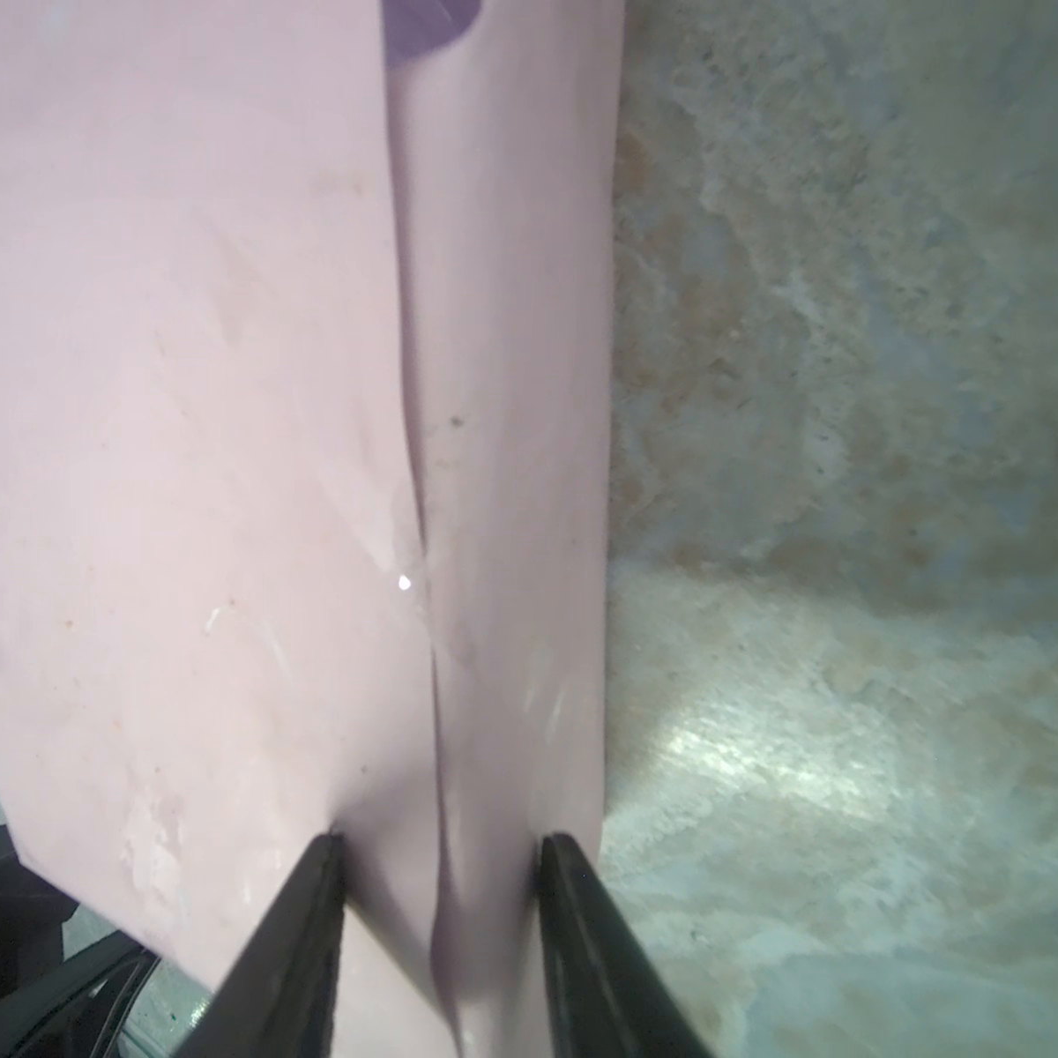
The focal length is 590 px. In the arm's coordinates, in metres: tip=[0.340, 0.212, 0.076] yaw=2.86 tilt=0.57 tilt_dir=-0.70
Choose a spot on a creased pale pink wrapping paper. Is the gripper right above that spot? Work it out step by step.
Creased pale pink wrapping paper: pixel (150, 288)
Where the gripper would land: (455, 867)
Error right in the image ≈ -0.042 m
Error up in the image ≈ 0.083 m
Image right, in the arm's axes = (cos(yaw), sin(yaw)) = (cos(2.86), sin(2.86)) = (-0.961, 0.278)
Image up, in the arm's axes = (-sin(yaw), cos(yaw)) = (-0.278, -0.961)
Move = error right · image right + error up · image up = -0.042 · (-0.961, 0.278) + 0.083 · (-0.278, -0.961) = (0.017, -0.091) m
Target = tip + move = (0.340, 0.212) + (0.017, -0.091) = (0.357, 0.121) m
Length of the move = √(0.017² + (-0.091)²) = 0.093 m
Lined up (within 0.02 m)? 0.093 ≥ 0.02, so no
